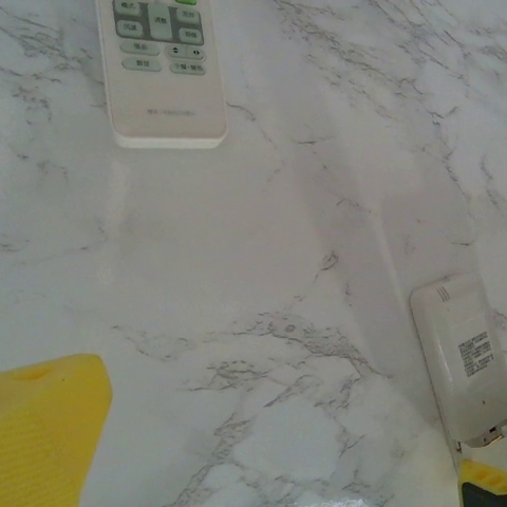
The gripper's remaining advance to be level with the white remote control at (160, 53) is 14.6 cm.
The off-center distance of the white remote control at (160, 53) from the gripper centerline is 7.6 cm left.
